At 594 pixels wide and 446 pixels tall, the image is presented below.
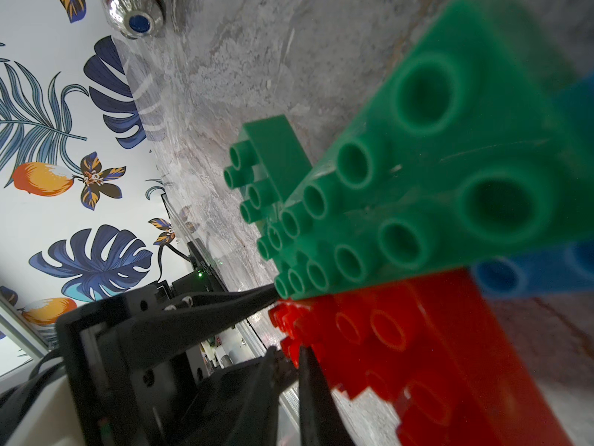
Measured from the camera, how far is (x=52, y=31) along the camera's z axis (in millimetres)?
425

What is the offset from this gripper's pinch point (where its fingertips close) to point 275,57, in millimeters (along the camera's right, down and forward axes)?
(-8, -117, 12)

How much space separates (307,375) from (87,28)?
66.0 centimetres

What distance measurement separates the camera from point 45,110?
46.2cm

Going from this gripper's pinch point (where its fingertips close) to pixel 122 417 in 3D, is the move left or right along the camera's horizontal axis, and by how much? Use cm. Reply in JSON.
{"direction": "left", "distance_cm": 7.5}

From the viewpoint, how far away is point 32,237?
53.3 centimetres

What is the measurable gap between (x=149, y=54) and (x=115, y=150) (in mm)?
396

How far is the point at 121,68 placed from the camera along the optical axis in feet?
1.634

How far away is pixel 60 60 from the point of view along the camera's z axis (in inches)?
17.56

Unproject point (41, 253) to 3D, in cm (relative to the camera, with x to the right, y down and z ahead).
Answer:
(-58.0, 6.4, 55.5)

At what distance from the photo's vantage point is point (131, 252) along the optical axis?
675mm

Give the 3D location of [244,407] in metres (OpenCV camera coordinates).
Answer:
(-0.014, 0.046, 0.067)

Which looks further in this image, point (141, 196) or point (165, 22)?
point (141, 196)

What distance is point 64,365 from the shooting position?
10.7 cm

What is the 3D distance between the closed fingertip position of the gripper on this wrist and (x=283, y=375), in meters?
0.024

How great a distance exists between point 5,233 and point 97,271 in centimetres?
18.8

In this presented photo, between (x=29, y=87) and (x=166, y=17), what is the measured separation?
0.476 metres

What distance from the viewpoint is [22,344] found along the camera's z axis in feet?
1.933

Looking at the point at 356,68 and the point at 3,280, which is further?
the point at 3,280

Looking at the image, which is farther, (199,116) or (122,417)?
(199,116)

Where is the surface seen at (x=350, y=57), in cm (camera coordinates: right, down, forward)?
(1.7, -5.1, 8.1)

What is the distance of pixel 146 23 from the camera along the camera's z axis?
0.618 ft

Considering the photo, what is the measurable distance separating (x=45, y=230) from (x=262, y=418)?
2.392 feet

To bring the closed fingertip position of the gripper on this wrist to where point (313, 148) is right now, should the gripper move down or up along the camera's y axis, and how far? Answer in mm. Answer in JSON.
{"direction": "up", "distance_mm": 80}

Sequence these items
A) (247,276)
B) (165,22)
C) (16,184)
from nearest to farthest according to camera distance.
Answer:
1. (165,22)
2. (247,276)
3. (16,184)

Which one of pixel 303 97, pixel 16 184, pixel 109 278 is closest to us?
pixel 303 97

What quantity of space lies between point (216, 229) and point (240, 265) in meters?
0.054
